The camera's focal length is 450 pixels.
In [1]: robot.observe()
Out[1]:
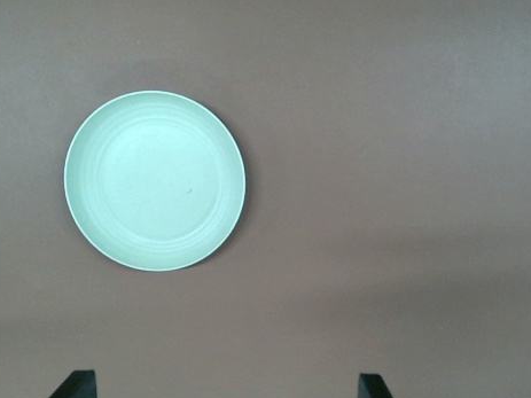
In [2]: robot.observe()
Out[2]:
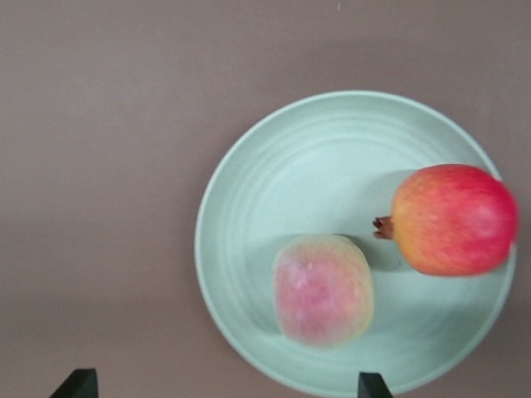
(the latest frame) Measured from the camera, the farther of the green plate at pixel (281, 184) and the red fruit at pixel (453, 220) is the green plate.
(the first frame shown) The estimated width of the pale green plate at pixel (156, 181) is 23 centimeters.
